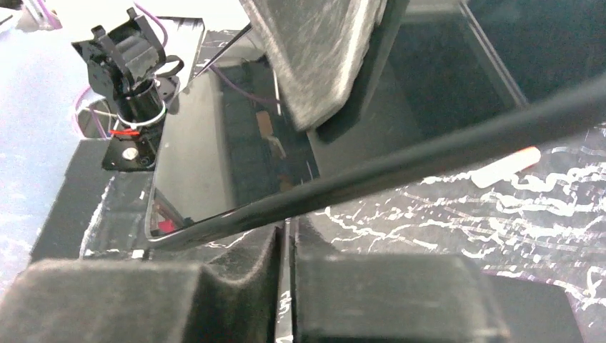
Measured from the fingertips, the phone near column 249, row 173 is 2.7 inches away.
